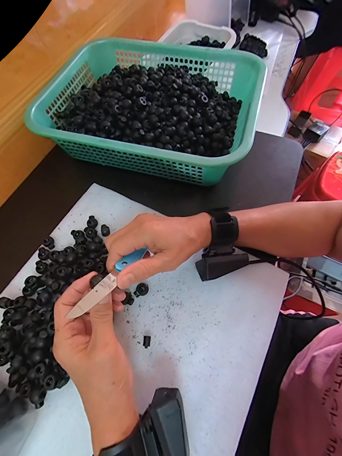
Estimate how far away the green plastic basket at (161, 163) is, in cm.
40.0
